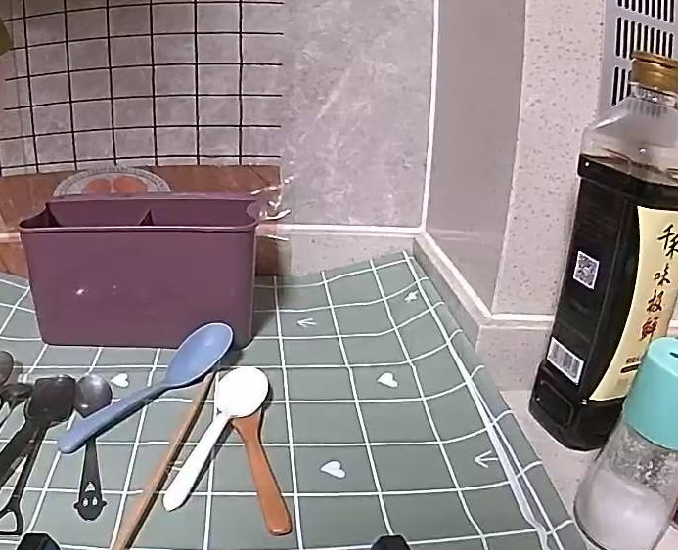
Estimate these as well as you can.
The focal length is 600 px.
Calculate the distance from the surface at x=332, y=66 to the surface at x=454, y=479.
About 38.6 cm, straight-line.
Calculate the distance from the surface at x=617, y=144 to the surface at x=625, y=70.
About 9.9 cm, straight-line.
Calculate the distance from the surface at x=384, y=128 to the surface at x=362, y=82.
About 5.0 cm, straight-line.
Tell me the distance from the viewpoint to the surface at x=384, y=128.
It's 58.4 cm away.
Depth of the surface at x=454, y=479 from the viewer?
The camera is 35.2 cm from the surface at x=454, y=479.
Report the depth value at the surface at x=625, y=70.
That's 38.8 cm.
